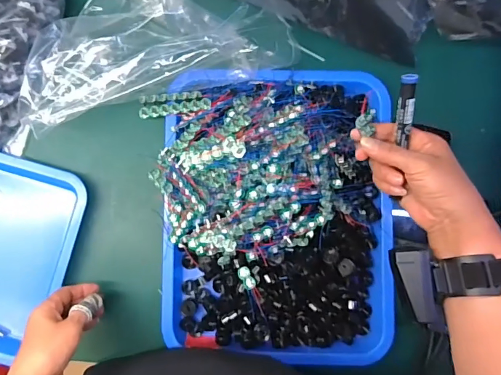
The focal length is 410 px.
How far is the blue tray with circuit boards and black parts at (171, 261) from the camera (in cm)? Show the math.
Opposite edges: (283, 71), (283, 364)
Physical size ≈ 37.3 cm
Size in pixels = 364 - 71 = 293 px
Depth = focal length × physical size / size in pixels = 410 × 37.3 / 293 = 52.2 cm
